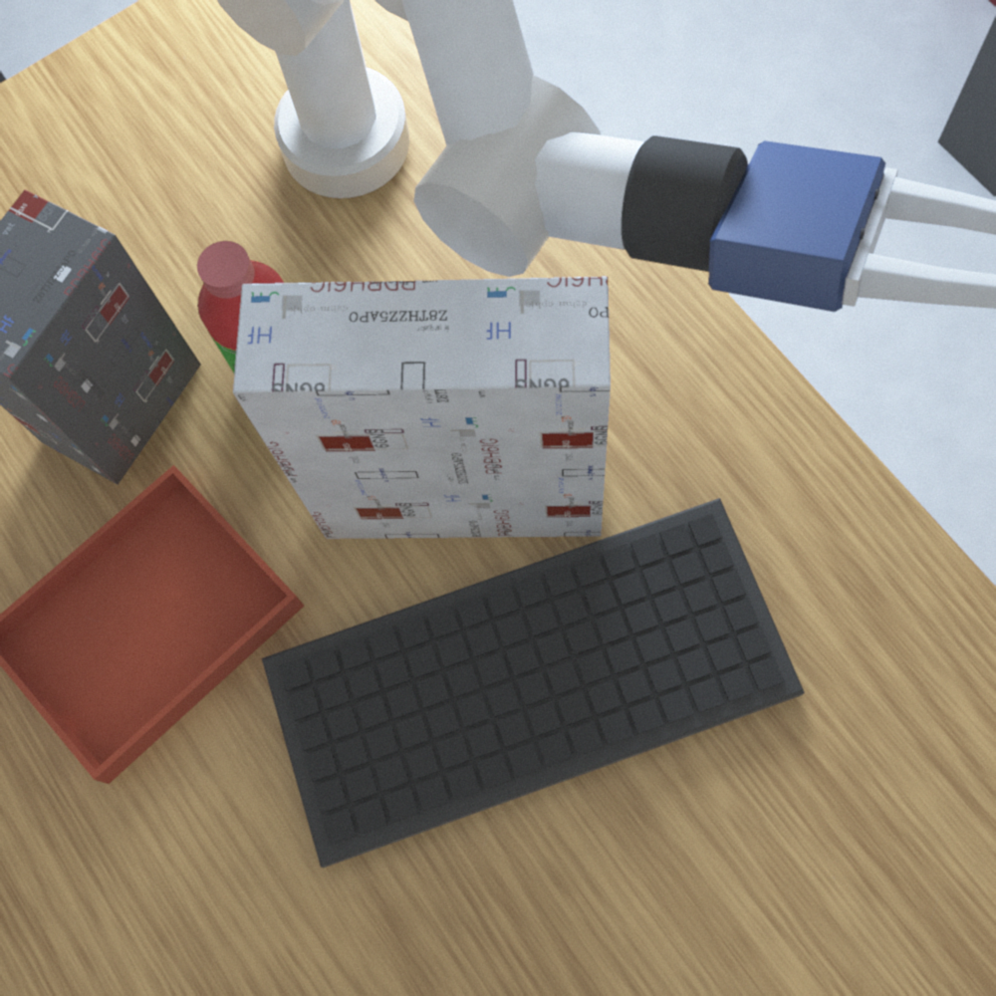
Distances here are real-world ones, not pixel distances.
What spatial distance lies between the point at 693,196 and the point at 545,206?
0.250ft

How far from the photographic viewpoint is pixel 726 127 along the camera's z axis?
1.98m

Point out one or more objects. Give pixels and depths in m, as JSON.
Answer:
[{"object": "tray", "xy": [140, 624], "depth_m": 0.780}, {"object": "box", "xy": [83, 339], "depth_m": 0.702}]

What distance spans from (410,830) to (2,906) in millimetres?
247

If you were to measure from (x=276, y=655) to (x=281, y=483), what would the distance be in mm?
118

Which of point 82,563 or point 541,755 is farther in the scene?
point 82,563

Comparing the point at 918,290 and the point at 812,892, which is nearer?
the point at 918,290

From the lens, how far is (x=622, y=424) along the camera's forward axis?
808 millimetres

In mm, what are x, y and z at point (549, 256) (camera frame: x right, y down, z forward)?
(35, -166, 852)

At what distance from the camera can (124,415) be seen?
780 millimetres

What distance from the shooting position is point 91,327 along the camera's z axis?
27.68 inches

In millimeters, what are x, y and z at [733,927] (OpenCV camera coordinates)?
(134, 244, 703)

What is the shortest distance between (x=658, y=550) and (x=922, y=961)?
0.901ft

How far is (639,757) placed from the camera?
737mm

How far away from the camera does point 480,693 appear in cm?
73.8

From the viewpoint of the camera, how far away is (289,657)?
75.6cm

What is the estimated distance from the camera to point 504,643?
0.75m

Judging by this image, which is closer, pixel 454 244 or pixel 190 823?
pixel 454 244
